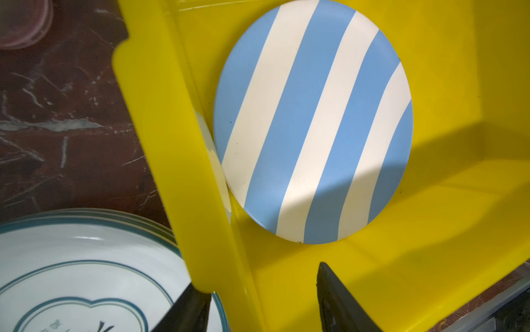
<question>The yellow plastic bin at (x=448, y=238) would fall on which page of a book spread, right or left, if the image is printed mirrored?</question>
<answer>left</answer>
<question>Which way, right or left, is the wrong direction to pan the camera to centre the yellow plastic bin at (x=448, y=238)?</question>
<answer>left</answer>
